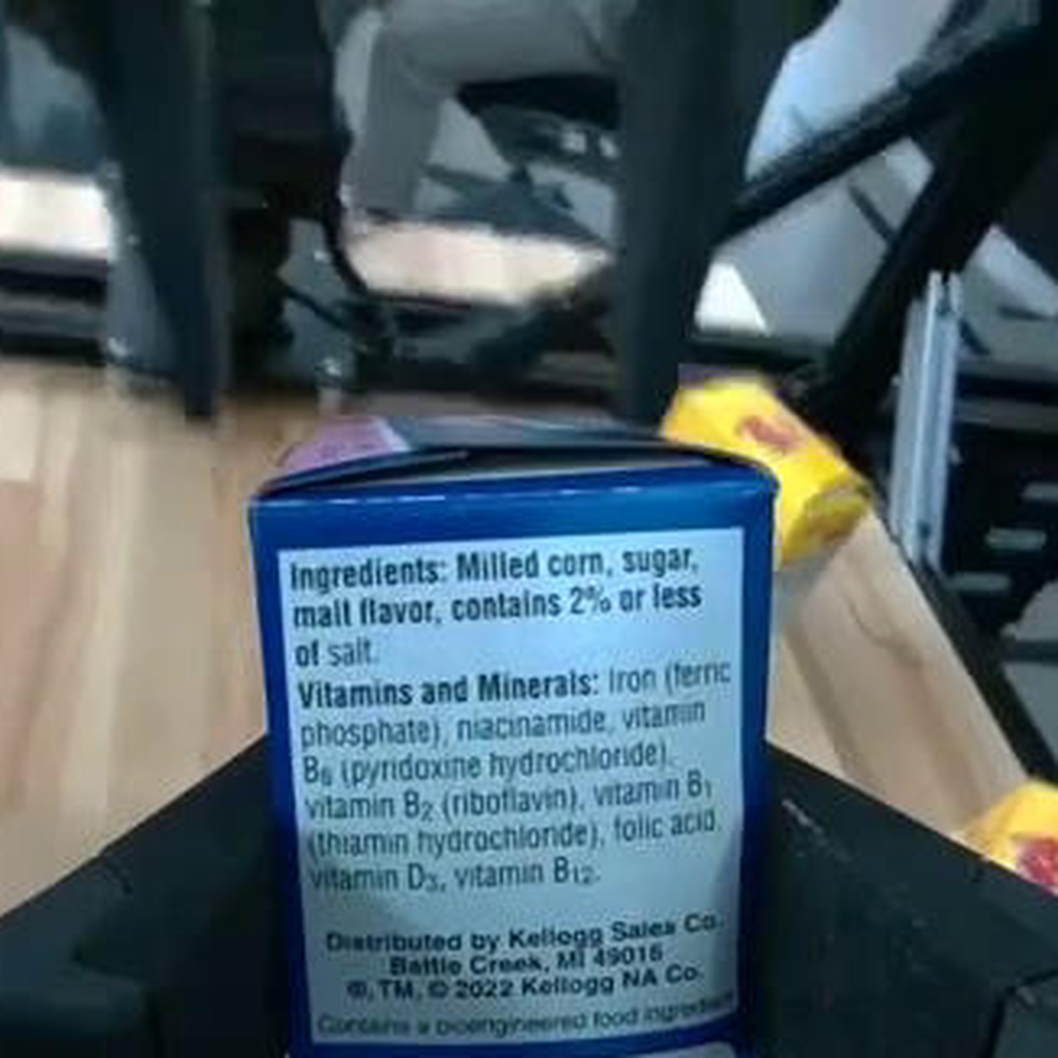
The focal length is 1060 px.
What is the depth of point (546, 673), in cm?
8.3
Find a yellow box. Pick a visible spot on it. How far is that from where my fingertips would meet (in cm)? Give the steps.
Where the fingertips would meet: at (522, 777), depth ≈ 11.0 cm
Yellow box: at (731, 417), depth ≈ 40.4 cm
Ahead = object depth − fingertip depth = 40.4 − 11.0 = 29.4 cm
Right of the fingertips ≈ 10.8 cm
Down from the fingertips ≈ -8.7 cm
Total distance = √(ahead² + right² + down²) = √(29.4² + 10.8² + (-8.7)²) = 32.5 cm
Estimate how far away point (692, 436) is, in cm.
41.4
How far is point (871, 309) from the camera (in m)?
0.588
